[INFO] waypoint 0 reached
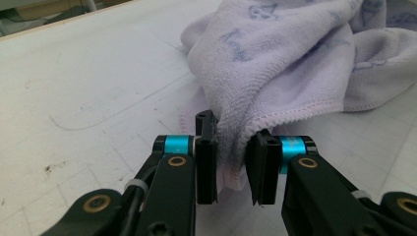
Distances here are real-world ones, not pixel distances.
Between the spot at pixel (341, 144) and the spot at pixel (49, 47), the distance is 32.9 cm.
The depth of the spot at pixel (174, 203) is 5.1 cm.
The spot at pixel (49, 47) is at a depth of 26.0 cm.
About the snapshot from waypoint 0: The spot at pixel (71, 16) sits 182.5 cm from the camera.
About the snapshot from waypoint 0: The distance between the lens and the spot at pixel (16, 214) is 12.3 cm.
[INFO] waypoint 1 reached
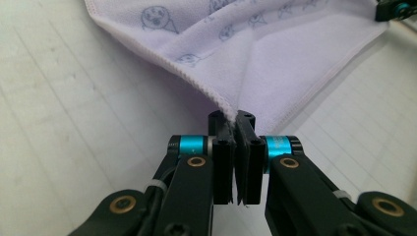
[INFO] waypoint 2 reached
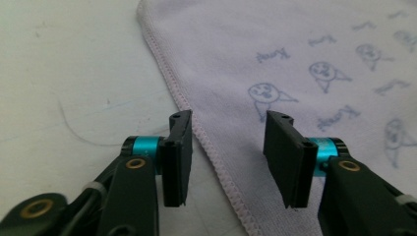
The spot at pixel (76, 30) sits 14.2 cm from the camera.
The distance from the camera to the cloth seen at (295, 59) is 15.5 cm.
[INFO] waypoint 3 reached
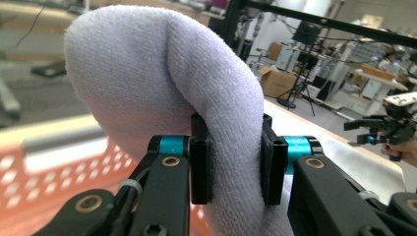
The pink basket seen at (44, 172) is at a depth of 22.6 cm.
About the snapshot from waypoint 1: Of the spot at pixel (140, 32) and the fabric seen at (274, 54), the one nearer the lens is the spot at pixel (140, 32).
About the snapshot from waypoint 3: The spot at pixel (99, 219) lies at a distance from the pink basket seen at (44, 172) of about 23.4 cm.
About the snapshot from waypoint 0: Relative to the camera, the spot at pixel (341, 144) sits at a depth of 15.6 cm.
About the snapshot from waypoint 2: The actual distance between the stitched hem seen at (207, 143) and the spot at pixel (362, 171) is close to 6.5 cm.
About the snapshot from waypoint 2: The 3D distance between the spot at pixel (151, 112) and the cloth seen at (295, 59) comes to 10.9 cm.
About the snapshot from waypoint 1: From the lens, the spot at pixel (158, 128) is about 12.5 cm away.
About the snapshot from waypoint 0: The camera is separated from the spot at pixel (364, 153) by 14.9 cm.
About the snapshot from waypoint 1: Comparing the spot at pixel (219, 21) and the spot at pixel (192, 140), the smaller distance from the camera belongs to the spot at pixel (192, 140).
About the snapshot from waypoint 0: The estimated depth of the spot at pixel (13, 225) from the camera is 11.9 cm.
